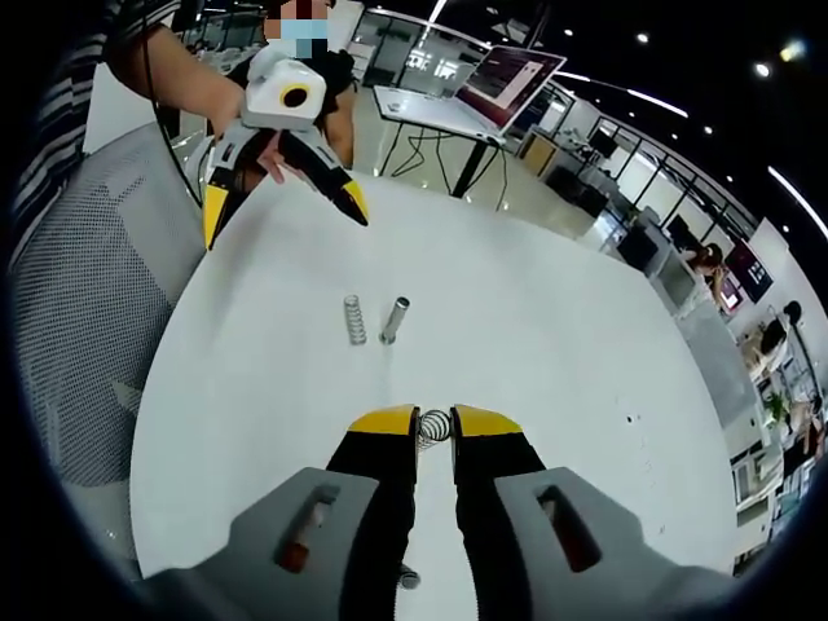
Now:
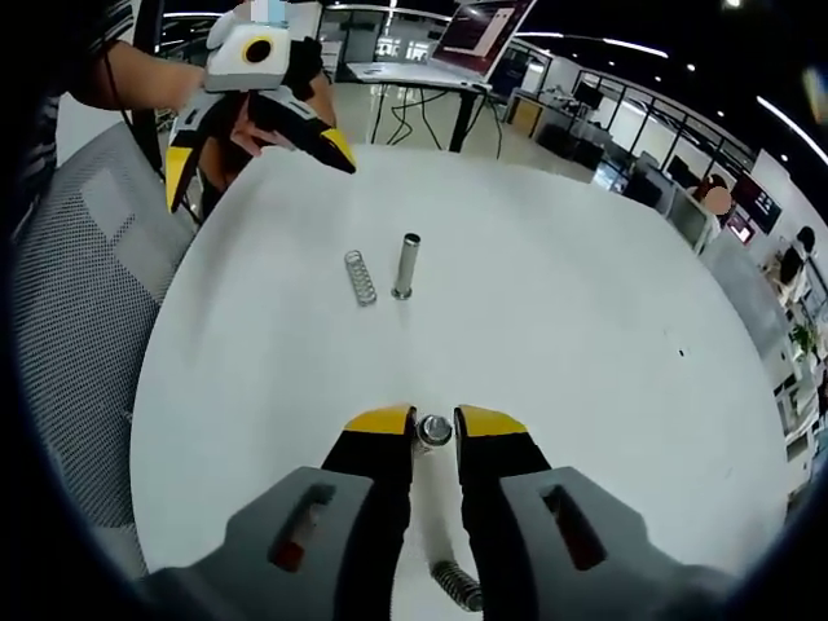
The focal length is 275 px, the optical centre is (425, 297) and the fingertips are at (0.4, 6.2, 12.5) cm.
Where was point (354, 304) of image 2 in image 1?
[347, 342]
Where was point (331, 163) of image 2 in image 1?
[347, 213]
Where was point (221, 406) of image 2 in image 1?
[225, 412]
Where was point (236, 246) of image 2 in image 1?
[249, 262]
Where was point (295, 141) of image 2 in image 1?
[318, 185]
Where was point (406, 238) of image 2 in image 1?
[398, 301]
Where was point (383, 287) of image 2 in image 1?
[373, 331]
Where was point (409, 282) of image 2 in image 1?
[395, 330]
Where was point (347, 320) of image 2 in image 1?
[339, 354]
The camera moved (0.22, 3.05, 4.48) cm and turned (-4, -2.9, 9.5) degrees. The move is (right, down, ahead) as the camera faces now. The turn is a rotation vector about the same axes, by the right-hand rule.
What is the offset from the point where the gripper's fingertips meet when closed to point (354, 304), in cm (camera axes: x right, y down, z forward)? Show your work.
Same point in image 1: (347, 342)
Lens distortion: too large to triangulate
Depth ≈ 21.5 cm
Right of the camera ≈ -5.7 cm
Down from the camera ≈ 0.6 cm
From the fingertips = (right, down, depth) - fingertips = (-5.7, 0.6, 21.5) - (0.4, 6.2, 12.5) = (-6.1, -5.6, 9.0) cm
Would closing now pinch that exact spot? no
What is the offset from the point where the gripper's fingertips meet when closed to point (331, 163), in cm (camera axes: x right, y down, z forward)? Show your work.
Same point in image 1: (347, 213)
Lens distortion: too large to triangulate
Depth ≈ 21.7 cm
Right of the camera ≈ -8.5 cm
Down from the camera ≈ -12.1 cm
From the fingertips = (right, down, depth) - fingertips = (-8.5, -12.1, 21.7) - (0.4, 6.2, 12.5) = (-8.9, -18.3, 9.2) cm
Would closing now pinch that exact spot? no
